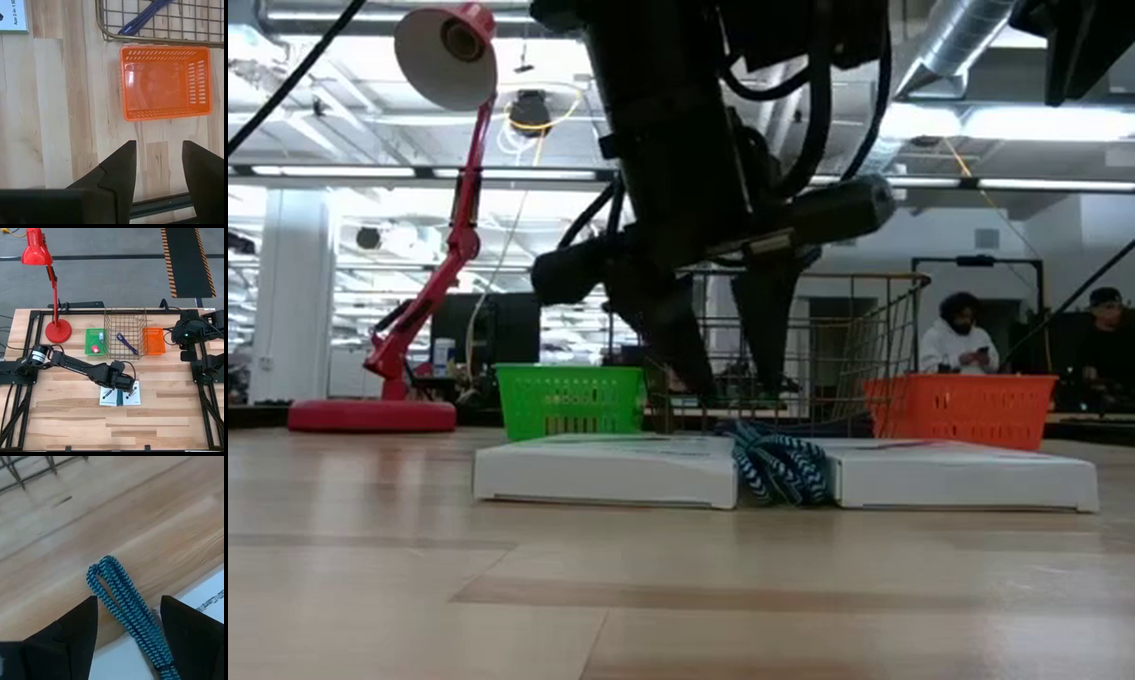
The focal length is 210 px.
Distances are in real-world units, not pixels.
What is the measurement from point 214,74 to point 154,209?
0.288 meters

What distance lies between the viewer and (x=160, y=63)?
0.371 m

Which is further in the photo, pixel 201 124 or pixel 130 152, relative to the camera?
pixel 201 124

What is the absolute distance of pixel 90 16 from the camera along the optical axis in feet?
1.166

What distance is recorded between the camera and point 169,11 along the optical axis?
0.373m

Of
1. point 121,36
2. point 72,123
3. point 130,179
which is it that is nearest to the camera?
point 130,179

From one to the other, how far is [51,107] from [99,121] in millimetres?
82

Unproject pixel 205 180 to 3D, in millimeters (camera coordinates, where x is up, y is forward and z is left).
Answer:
(-25, 72, -35)

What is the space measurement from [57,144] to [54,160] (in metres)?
0.028

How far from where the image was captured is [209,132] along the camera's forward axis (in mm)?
392

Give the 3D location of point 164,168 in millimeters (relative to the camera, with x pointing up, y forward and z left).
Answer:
(-107, 382, -100)

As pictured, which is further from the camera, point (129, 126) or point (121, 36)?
point (129, 126)

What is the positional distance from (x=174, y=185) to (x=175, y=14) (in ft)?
1.081

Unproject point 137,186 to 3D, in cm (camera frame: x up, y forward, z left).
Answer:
(-13.8, 37.6, -4.7)

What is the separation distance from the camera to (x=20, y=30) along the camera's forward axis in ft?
1.079

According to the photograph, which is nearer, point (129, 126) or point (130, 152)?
point (130, 152)

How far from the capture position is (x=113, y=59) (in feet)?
1.190

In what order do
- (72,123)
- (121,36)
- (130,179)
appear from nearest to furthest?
(130,179) < (121,36) < (72,123)

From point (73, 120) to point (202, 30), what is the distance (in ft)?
0.992

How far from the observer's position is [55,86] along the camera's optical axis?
1.155ft

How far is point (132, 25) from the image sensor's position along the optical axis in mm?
355

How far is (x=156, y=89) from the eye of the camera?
1.221ft

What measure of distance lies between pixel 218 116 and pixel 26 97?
358 millimetres
